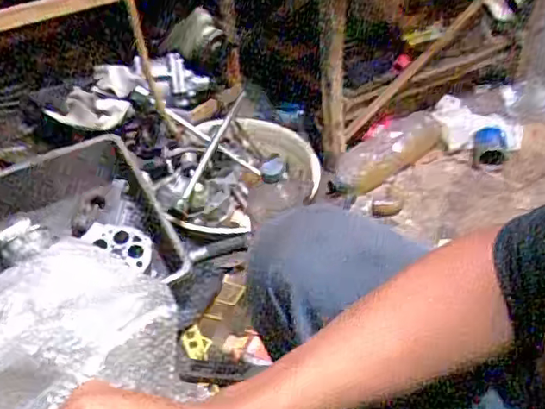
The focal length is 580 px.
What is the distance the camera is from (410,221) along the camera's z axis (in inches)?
47.04

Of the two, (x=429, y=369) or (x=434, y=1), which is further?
(x=434, y=1)

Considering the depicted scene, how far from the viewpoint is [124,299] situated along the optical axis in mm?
819

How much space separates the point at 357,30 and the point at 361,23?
0.090 ft

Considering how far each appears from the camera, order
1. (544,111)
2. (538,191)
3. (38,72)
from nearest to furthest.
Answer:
(38,72) < (538,191) < (544,111)

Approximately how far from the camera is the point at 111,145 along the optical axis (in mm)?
1125

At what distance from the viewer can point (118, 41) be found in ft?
3.602

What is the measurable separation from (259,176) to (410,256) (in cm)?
35.8

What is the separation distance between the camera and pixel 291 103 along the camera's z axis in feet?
4.439

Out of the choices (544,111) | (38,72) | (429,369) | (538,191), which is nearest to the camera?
(429,369)

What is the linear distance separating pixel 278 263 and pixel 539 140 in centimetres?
67.8

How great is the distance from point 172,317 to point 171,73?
577 mm

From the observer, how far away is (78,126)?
3.644ft

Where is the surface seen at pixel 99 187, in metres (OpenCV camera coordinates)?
(-0.330, -0.032, 1.104)

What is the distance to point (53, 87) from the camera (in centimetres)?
110.3

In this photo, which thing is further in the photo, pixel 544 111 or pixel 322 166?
pixel 544 111

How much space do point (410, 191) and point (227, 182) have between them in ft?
1.299

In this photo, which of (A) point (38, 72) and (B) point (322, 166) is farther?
(B) point (322, 166)

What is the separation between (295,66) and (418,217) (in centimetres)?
43.8

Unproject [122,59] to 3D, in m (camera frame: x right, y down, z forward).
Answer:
(-0.294, -0.286, 1.139)

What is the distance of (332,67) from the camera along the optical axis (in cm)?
137.7

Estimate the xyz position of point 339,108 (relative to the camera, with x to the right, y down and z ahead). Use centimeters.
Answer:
(14.1, -20.3, 122.1)

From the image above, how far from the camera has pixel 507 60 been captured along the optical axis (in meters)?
1.544
